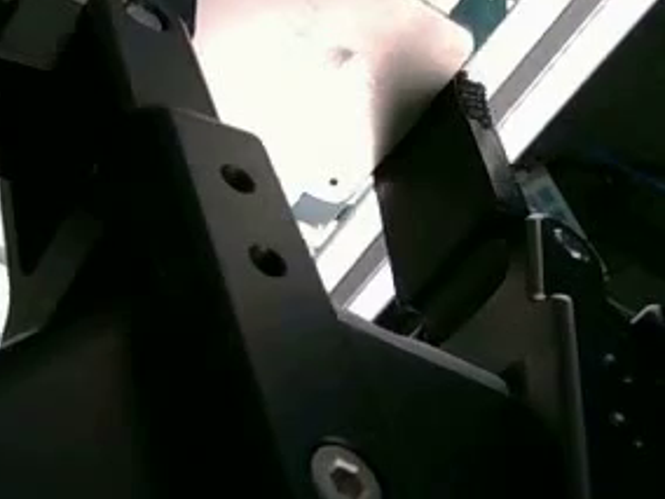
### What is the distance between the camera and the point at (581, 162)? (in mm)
Along the camera's viewing axis, the point at (581, 162) is 1315 millimetres out.

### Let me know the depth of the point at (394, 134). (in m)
The camera is separated from the point at (394, 134) by 0.158 metres.

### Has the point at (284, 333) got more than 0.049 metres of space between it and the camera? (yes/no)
yes

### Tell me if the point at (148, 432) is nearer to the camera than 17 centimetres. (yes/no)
yes

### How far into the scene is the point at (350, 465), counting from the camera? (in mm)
From the viewpoint of this photo, the point at (350, 465) is 70 millimetres away.

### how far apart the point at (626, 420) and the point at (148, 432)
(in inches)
Measured point to point, the point at (626, 420) and the point at (148, 432) are 2.0 inches apart.

